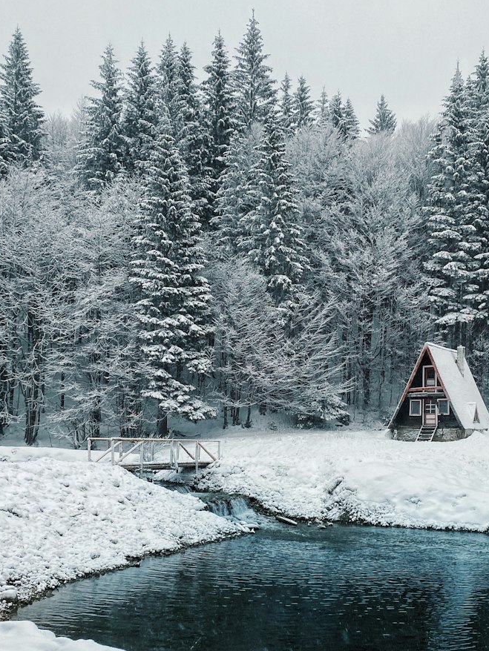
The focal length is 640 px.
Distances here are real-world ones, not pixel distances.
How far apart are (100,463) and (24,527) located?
638cm

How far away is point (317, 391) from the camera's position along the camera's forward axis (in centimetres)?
3837

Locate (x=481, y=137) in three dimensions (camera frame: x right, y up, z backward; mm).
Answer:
(16764, 13308, -44683)

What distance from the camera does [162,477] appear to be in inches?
1016

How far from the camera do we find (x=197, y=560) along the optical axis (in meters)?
17.5

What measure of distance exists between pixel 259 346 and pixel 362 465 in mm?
14271

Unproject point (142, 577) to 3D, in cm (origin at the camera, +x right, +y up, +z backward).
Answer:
(-251, -623, -1577)

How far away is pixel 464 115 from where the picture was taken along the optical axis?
45.4m

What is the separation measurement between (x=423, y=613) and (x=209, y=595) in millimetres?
4719

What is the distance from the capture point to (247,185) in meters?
42.1

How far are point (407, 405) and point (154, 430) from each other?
14.6 metres

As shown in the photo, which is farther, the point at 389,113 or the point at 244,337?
the point at 389,113

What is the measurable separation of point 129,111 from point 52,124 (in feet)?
70.1

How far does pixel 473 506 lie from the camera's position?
22168mm

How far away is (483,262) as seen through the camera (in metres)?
42.8

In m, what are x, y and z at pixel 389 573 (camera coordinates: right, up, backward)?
(3.78, -6.49, -16.27)

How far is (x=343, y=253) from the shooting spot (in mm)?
43642

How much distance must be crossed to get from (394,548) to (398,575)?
3032 millimetres

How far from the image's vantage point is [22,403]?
4031 centimetres

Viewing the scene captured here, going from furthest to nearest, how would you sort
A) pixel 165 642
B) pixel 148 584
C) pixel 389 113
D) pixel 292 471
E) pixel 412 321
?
pixel 389 113 > pixel 412 321 > pixel 292 471 > pixel 148 584 > pixel 165 642

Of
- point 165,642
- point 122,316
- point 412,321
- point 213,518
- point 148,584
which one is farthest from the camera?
point 412,321

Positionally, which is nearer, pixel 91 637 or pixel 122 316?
pixel 91 637
